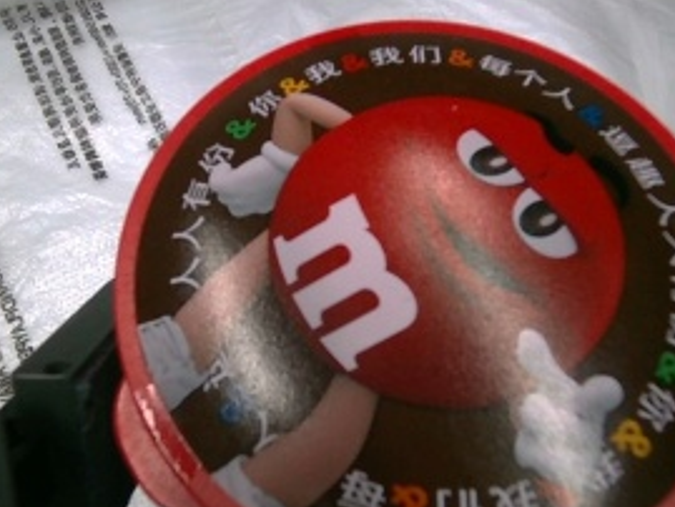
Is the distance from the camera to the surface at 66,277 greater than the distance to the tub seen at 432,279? yes
